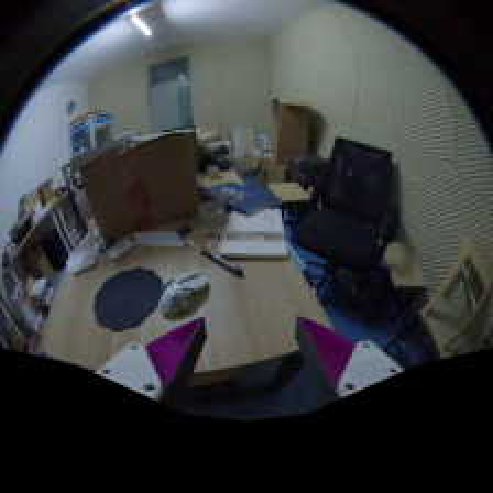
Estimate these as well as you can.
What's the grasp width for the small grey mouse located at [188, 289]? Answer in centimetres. About 6.5 cm, judging by the image.
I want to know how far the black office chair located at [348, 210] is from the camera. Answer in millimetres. About 1213 mm from the camera.
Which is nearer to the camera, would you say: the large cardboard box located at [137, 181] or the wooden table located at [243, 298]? That's the wooden table.
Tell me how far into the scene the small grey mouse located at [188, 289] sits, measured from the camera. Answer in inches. I'd estimate 15.0 in.
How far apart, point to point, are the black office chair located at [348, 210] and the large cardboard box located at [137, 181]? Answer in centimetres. About 127.7 cm.
